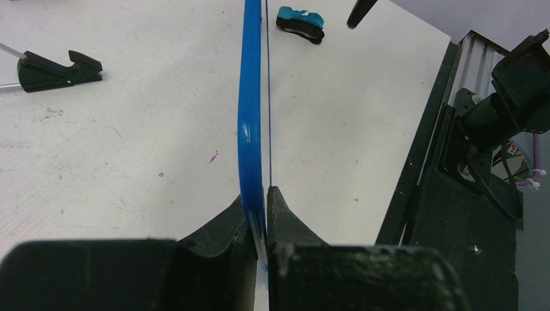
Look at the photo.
is the board near (188, 110) closer than 10 cm to the camera
Write 1 for yes and 0 for no.
0
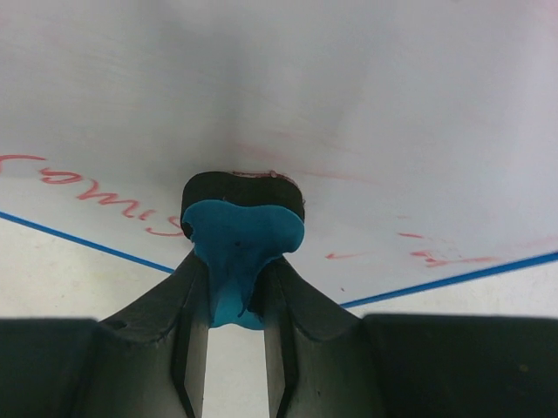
is the small blue eraser near (239, 239) closer than 6 cm to the camera
Write 1 for yes and 0 for no.
0
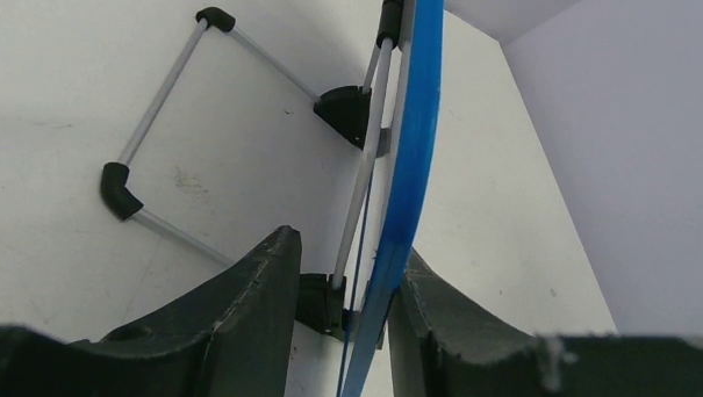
is the surface at (528, 221) closer than 90 cm to the camera
Write 1 for yes and 0 for no.
1
